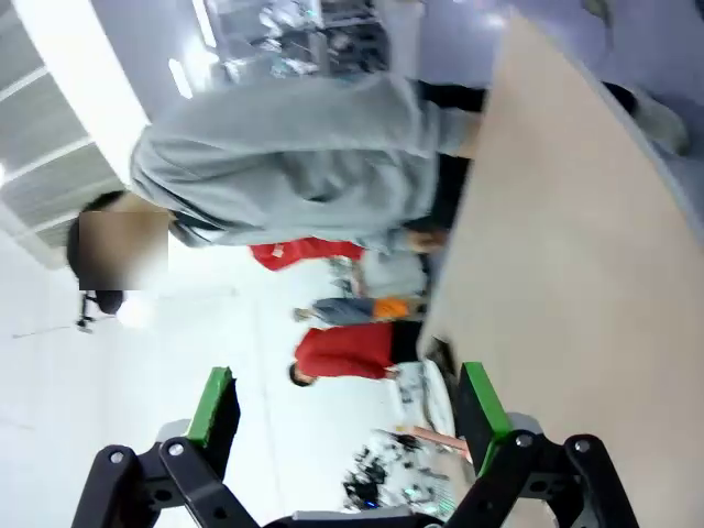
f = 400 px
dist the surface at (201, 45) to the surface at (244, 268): 300.8 centimeters
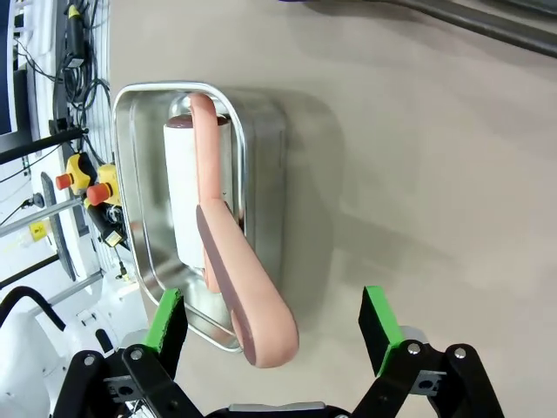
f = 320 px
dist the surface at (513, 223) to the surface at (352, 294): 11.6 centimeters
